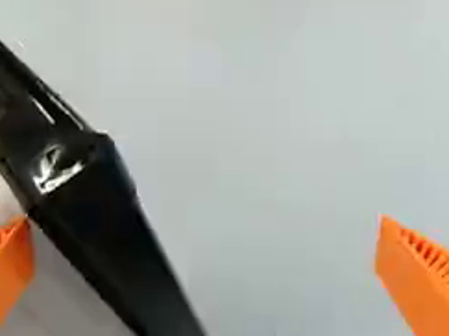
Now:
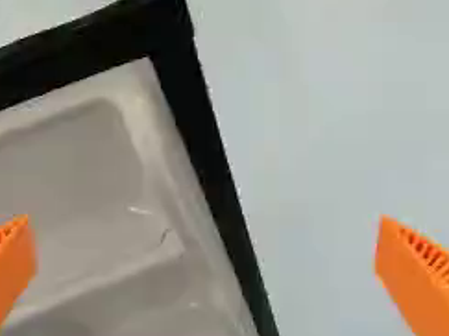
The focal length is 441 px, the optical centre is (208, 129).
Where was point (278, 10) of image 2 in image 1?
out of view
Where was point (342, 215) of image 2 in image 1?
[407, 161]
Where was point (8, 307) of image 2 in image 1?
moved
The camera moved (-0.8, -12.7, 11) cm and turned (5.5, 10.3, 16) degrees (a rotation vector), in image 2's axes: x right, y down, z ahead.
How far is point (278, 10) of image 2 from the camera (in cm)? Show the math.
In image 1: out of view, so can't triangulate
Depth by eye ≈ 169.8 cm
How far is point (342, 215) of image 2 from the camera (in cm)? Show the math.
In image 1: (407, 161)
Lens distortion: small
Without the rotation = (407, 161) rotated by (-5.5, -10.3, -16) degrees = (326, 158)
Shift in y = 158 − 215 = -57 px
Pixels from centre = 158 − 129 = 29 px
Depth = (focal length × move down − pixels from centre × move ahead) ÷ shift = (441 × (-12.7) − 29 × 11) ÷ (-57) = (-5600.7 − 319) ÷ (-57) = -5919.7 ÷ (-57) = 103.9 cm
